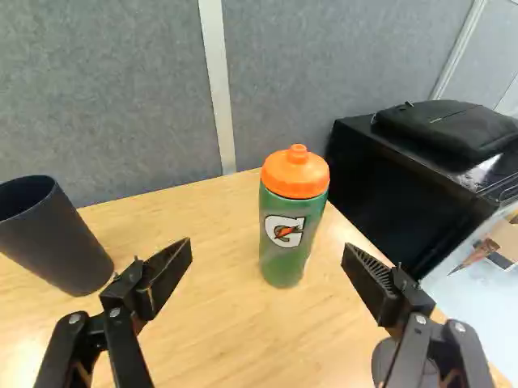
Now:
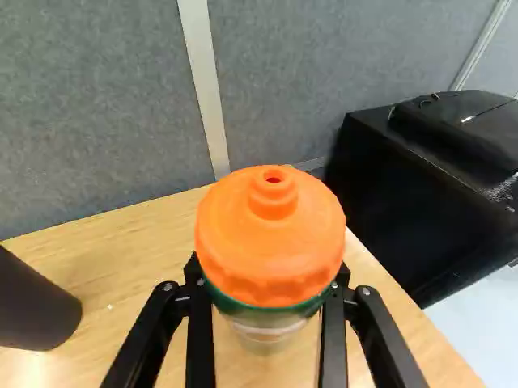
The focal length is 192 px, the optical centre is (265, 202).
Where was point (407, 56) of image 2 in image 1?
[386, 73]
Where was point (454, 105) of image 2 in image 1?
[425, 110]
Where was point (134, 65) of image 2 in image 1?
[166, 75]
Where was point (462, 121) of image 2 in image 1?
[431, 122]
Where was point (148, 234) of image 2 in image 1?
[168, 212]
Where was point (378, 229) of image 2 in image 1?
[367, 219]
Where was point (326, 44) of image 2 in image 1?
[316, 63]
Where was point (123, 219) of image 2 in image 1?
[146, 201]
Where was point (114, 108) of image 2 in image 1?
[147, 108]
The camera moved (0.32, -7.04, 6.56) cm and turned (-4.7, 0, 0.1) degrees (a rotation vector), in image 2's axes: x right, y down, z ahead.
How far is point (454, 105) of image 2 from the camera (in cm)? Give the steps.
Match in image 1: (425, 110)
Lens distortion: too large to triangulate
Estimated depth ≈ 43.5 cm
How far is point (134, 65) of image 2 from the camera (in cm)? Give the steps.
Match in image 1: (166, 75)
Lens distortion: small
Corrected for the turn = (166, 75) rotated by (4.7, 0, -0.1) degrees = (160, 51)
Parallax in x = 160 - 134 = 26 px
Pixels from centre = 160 - 265 = -105 px
Depth = (focal length × move right - pixels from centre × move ahead) / parallax = (192 × 0.32 - (-105) × 6.56) / 26 = (61.44 - (-688.8)) / 26 = 750.24 / 26 = 28.9 cm
